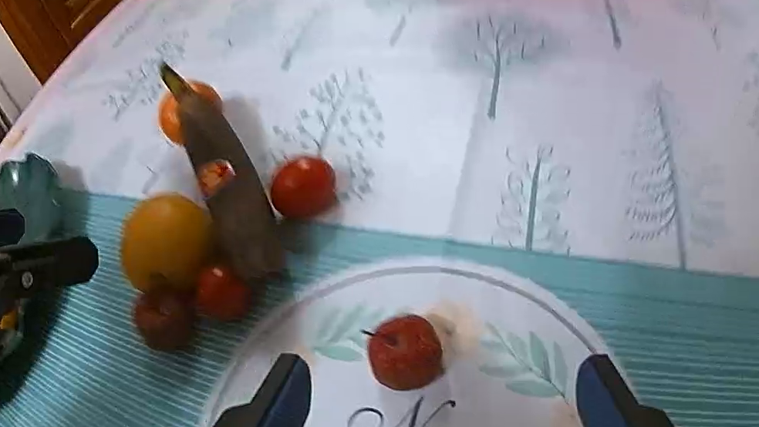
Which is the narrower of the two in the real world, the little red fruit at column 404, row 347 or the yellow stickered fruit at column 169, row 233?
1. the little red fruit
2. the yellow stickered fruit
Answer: 1. the little red fruit
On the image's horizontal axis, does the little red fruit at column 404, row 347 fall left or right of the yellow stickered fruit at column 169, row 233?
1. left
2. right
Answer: 2. right
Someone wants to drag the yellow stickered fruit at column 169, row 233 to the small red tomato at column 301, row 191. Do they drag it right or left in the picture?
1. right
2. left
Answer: 1. right
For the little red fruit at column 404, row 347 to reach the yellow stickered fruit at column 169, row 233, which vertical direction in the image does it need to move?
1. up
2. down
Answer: 1. up
